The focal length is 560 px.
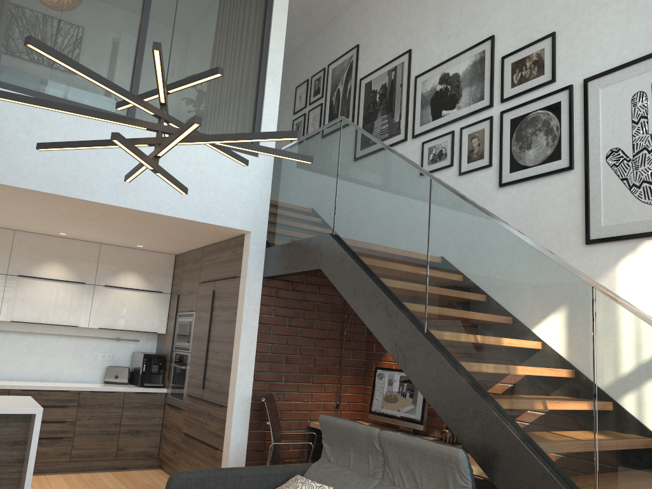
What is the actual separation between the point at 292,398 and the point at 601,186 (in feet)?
10.2

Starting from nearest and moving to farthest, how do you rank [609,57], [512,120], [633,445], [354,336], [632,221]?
[633,445], [632,221], [609,57], [512,120], [354,336]

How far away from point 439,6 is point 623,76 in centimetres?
230

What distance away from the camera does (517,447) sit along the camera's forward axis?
2597 mm

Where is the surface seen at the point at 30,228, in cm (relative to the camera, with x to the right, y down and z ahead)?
(-301, -17, 575)

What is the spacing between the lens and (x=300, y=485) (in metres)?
3.32

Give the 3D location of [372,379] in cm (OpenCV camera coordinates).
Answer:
(45, 131, 547)

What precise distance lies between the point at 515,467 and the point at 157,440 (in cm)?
464

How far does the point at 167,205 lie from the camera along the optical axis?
4.69 m

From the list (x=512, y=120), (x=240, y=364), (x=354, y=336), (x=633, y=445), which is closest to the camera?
(x=633, y=445)

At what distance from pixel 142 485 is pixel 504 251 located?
433cm

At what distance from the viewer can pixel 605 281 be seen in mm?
3633

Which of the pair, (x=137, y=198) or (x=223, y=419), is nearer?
(x=137, y=198)

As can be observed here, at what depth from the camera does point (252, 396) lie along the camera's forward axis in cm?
492

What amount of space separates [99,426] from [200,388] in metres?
1.31

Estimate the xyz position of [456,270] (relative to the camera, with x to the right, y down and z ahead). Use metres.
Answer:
(0.73, 0.15, 3.16)

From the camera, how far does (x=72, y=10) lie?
4499 millimetres

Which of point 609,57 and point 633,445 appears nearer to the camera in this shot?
point 633,445

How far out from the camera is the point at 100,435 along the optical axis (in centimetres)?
588

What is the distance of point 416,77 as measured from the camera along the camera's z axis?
5601 millimetres

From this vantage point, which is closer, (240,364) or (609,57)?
(609,57)

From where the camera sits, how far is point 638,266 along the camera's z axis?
3471 mm

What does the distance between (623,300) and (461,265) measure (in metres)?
0.94
